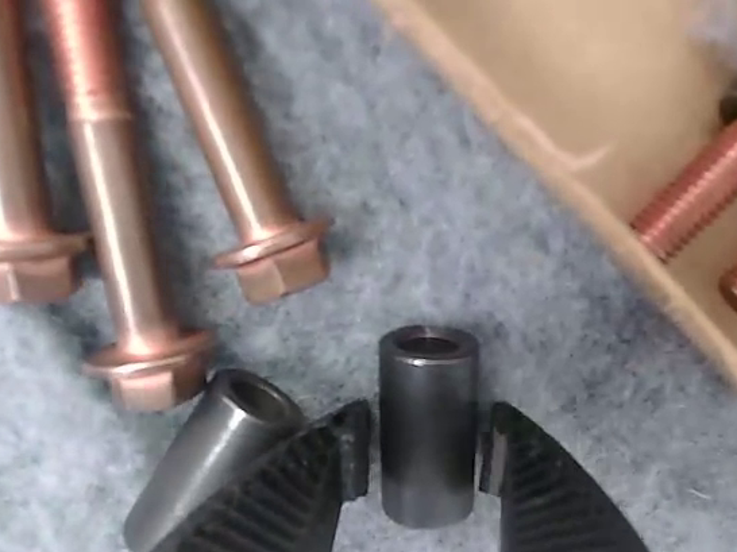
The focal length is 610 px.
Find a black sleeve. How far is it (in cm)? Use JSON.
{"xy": [428, 425], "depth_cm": 10.9}
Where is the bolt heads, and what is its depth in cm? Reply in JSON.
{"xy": [147, 371], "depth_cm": 10.4}
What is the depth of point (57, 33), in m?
0.096
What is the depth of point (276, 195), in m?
0.101
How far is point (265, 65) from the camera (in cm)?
10.4
